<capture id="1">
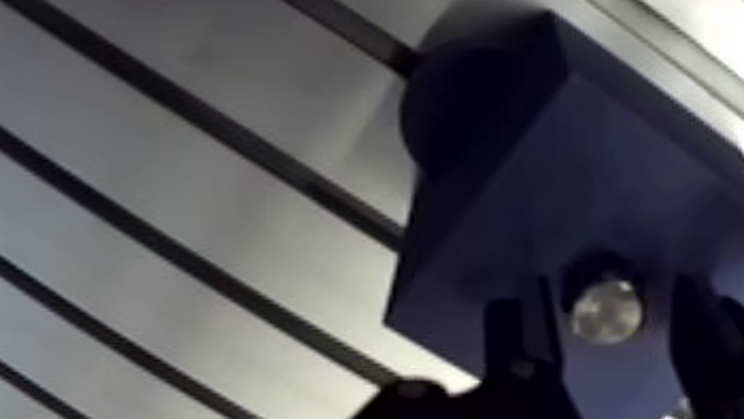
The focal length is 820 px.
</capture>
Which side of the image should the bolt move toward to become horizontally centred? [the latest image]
left
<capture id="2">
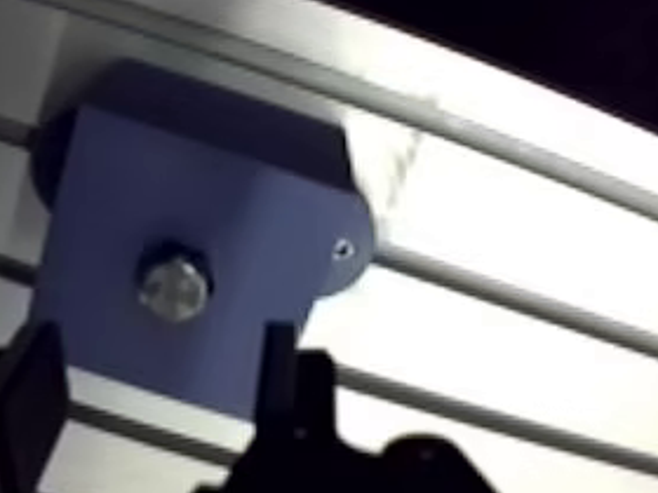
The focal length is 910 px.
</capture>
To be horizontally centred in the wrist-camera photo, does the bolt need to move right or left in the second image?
right
